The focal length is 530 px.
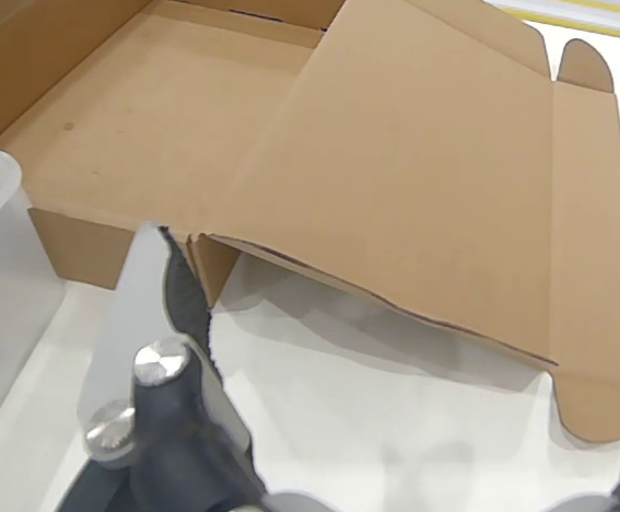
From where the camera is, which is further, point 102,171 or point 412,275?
point 102,171

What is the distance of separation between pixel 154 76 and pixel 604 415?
0.422 meters

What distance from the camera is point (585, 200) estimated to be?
0.359m

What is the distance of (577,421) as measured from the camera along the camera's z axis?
0.262 meters

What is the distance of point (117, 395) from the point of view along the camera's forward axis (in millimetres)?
96

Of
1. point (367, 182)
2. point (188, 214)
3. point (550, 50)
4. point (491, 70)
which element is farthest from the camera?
point (550, 50)

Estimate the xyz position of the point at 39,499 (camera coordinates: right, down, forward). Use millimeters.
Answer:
(-119, 109, 278)

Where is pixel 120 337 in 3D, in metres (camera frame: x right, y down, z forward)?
(-0.032, 0.014, 0.103)

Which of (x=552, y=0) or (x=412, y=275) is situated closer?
(x=412, y=275)

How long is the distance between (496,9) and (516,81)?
8.9cm

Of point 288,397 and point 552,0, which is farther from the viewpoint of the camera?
point 552,0

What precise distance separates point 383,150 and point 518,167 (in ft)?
0.355

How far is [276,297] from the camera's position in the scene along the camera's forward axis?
33.4 cm

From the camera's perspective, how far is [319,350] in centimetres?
31.1

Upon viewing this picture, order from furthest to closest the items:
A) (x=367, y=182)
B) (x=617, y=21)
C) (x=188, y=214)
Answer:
1. (x=617, y=21)
2. (x=188, y=214)
3. (x=367, y=182)

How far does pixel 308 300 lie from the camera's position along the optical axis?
0.331m

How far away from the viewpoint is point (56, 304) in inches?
13.17

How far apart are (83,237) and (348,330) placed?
0.485 feet

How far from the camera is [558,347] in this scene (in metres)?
0.292

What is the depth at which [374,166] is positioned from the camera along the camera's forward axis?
32.3 cm

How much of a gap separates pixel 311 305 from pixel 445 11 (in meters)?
0.303

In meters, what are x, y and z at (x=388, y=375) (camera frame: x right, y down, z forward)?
(0.044, 0.067, 0.299)

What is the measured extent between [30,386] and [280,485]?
0.139 meters
